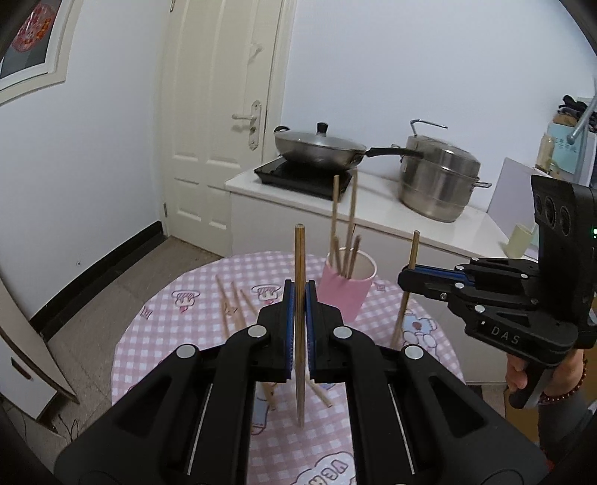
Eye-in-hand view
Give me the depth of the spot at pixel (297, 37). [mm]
779
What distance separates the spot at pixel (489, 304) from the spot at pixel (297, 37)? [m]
1.156
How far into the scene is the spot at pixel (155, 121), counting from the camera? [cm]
121.0
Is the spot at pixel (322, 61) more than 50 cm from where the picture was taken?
Yes.
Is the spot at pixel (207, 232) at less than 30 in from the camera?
No.
